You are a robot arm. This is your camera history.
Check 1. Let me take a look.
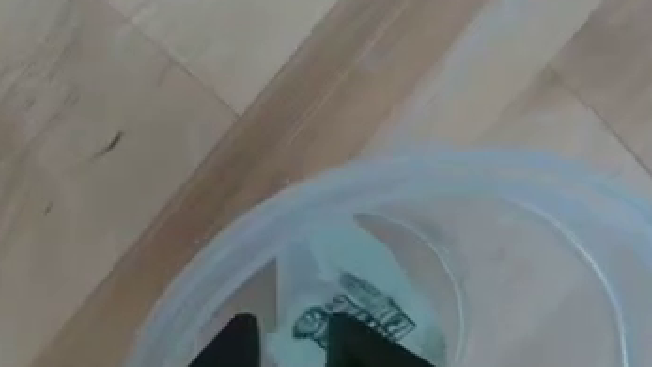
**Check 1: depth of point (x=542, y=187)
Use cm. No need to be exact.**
16

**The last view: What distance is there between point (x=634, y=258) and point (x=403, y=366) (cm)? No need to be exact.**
11

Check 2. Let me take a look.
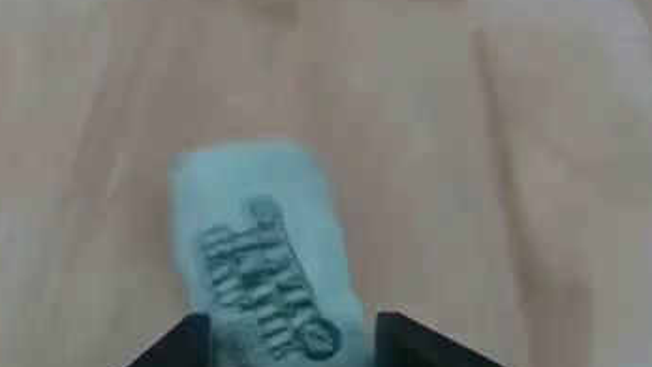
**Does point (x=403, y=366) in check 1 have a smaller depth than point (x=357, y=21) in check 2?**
Yes.

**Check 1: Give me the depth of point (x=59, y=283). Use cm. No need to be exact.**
13

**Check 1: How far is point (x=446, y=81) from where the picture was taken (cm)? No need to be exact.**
15

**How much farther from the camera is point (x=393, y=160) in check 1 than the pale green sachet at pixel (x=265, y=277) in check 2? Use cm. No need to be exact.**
3

